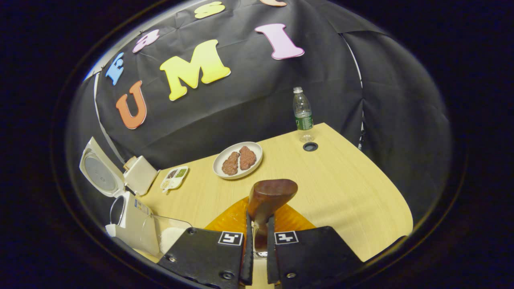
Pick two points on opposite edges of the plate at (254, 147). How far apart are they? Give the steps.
Actual size ≈ 20.2 cm
Opposite edges: (213, 171), (262, 150)
Apparent size = √((262 - 213)² + (171 - 150)²) = 53 px
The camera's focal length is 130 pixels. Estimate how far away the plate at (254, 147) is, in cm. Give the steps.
Distance = focal length × actual size / apparent size = 130 × 20.2 / 53 = 49.5 cm
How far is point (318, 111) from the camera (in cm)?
61.4
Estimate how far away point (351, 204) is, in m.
0.197
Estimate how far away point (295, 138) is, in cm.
49.6
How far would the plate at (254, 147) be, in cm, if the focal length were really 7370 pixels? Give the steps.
Distance = focal length × actual size / apparent size = 7370 × 20.2 / 53 = 2808.9 cm
